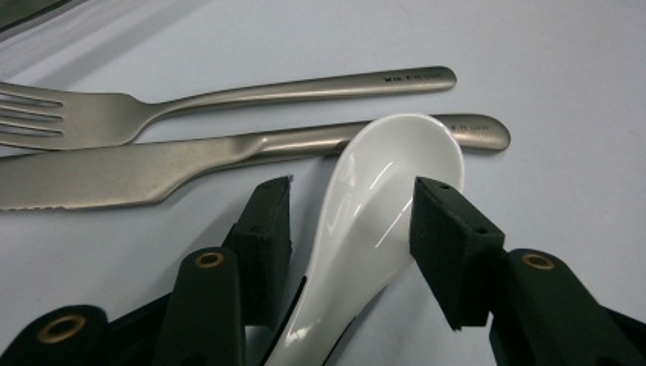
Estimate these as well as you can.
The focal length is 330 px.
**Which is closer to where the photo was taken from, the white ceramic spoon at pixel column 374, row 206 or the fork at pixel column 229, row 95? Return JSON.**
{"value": "white ceramic spoon"}

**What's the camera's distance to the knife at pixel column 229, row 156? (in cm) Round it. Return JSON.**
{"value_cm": 11}

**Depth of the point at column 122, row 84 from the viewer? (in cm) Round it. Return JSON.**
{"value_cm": 12}

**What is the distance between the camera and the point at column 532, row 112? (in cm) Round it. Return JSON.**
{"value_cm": 16}

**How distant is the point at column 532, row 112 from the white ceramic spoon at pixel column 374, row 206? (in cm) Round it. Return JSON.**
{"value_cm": 11}

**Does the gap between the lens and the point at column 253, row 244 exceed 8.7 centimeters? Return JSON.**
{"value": false}

